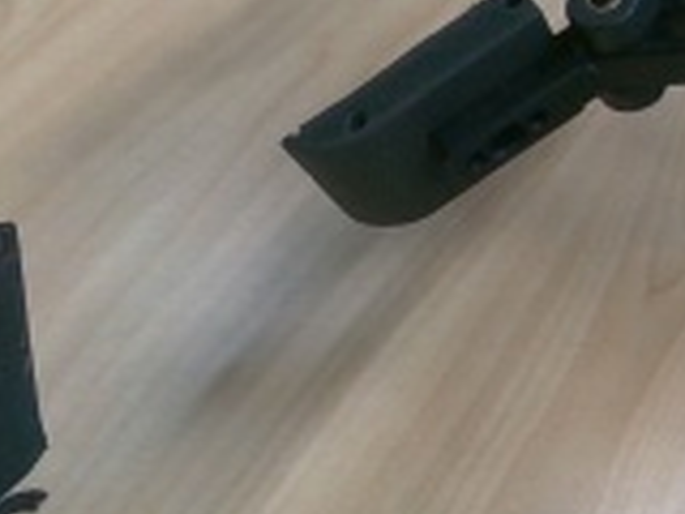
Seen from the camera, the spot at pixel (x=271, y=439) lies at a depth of 22.9 cm.
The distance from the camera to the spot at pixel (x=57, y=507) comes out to 21.4 cm.
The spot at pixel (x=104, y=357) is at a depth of 23.6 cm.
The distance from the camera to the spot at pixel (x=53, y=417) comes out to 22.6 cm.
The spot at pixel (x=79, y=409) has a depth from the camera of 22.8 cm.
